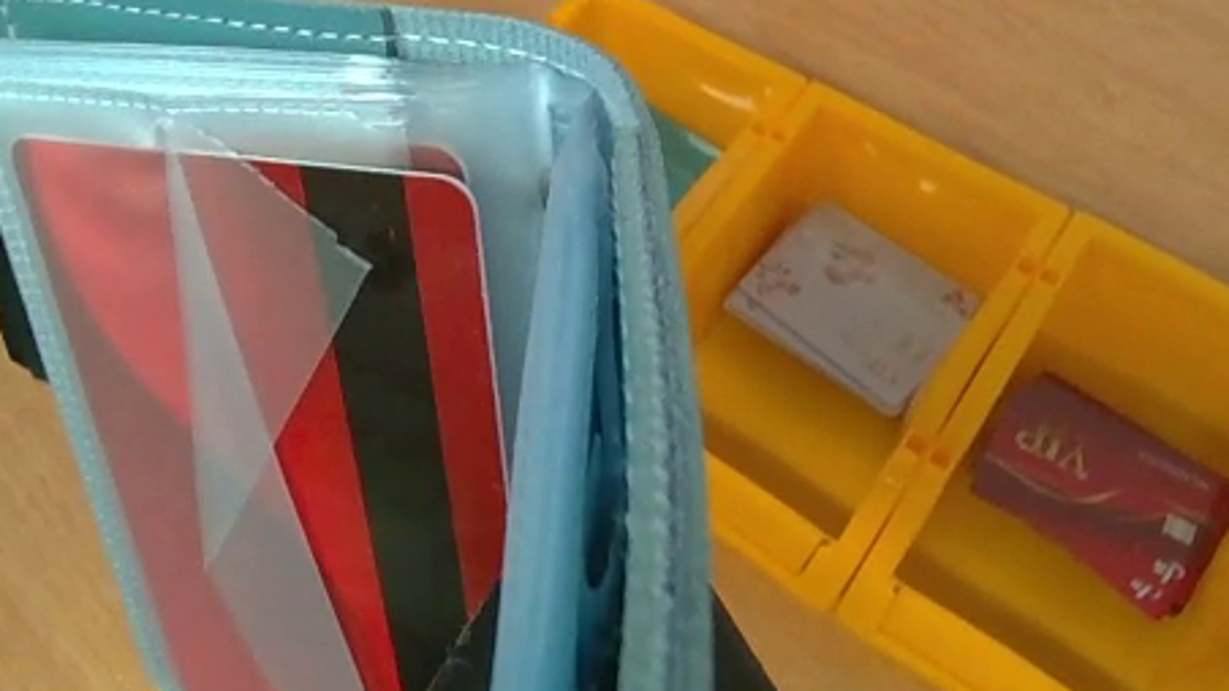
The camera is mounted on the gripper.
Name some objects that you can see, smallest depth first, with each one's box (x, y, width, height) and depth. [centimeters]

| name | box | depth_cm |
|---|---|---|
| yellow plastic bin | [685, 84, 381, 523] | 44.7 |
| green card | [653, 109, 68, 98] | 51.6 |

